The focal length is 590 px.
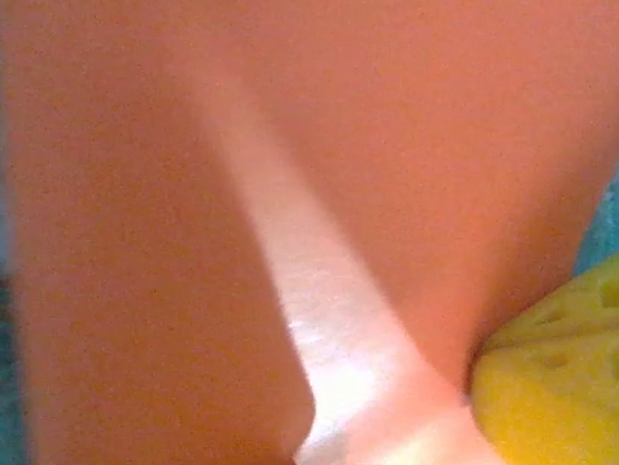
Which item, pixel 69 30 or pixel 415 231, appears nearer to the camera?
pixel 69 30

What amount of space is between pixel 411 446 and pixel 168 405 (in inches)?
1.96

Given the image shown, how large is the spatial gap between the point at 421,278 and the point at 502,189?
0.02 m

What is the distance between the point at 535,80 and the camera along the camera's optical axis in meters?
0.09

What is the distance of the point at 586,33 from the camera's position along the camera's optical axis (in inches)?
3.65

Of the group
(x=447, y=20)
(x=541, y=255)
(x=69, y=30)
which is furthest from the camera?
(x=541, y=255)

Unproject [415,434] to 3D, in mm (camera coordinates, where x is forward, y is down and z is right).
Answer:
(100, 35, 19)

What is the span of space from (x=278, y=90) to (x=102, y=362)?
3.5 centimetres

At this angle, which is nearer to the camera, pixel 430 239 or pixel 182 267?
pixel 182 267

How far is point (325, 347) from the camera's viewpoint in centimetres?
8.2

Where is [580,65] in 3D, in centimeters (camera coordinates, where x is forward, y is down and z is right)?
(9.4, -2.6, 4.3)

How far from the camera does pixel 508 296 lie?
0.338 feet

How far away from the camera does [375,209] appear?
3.11 inches

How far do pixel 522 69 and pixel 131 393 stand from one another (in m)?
0.07

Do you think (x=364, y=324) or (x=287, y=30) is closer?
(x=287, y=30)

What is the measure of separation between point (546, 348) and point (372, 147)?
0.04 metres

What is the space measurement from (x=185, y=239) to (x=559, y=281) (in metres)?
0.08

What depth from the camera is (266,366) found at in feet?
0.25

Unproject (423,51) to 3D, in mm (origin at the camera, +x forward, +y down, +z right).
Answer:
(76, -23, 14)

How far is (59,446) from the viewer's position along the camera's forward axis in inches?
2.50

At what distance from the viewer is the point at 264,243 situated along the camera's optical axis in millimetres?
71

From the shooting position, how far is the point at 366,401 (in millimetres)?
90

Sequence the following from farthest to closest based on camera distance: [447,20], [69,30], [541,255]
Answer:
[541,255]
[447,20]
[69,30]
